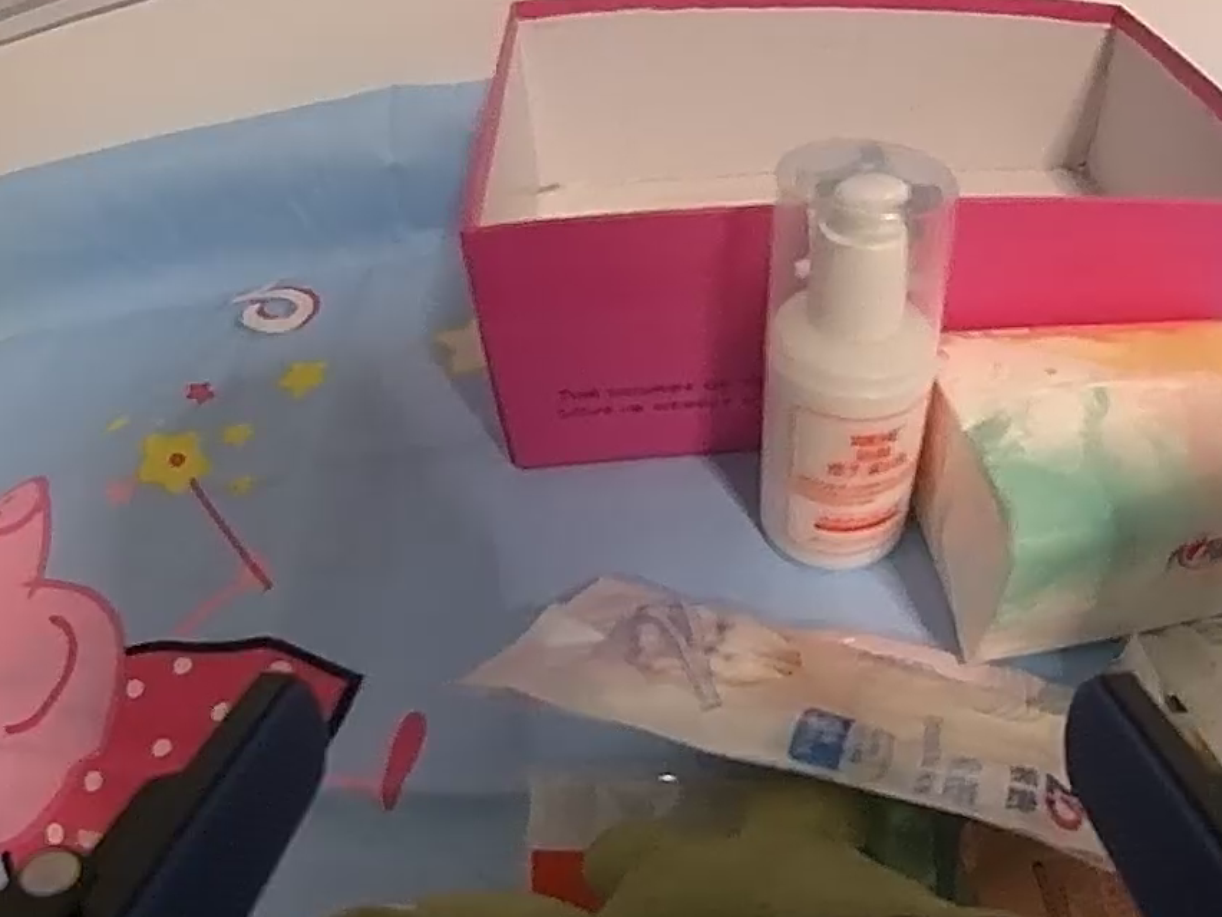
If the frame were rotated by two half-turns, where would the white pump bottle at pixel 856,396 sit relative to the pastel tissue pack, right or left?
left

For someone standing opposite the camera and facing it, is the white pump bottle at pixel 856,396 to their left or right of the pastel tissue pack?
right

